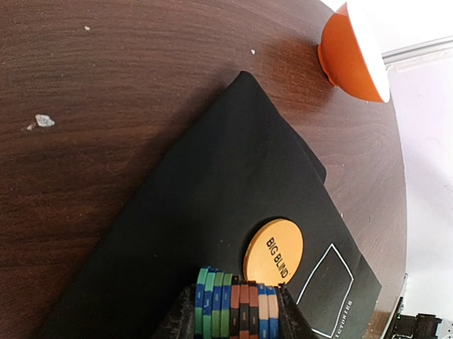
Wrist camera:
Are the gripper fingertips closer than 0.09 m to the orange disc?
=> Yes.
